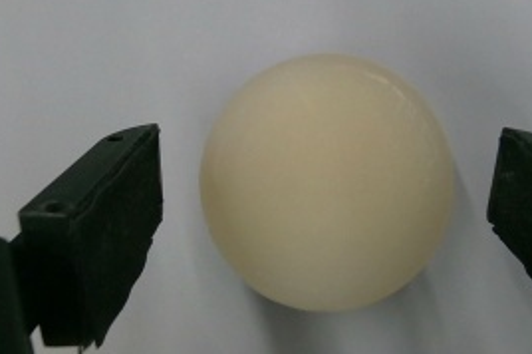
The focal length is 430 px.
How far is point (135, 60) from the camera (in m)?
0.150
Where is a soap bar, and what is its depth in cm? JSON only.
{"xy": [326, 179], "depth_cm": 10.3}
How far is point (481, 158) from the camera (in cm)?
13.9
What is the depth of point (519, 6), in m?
0.149
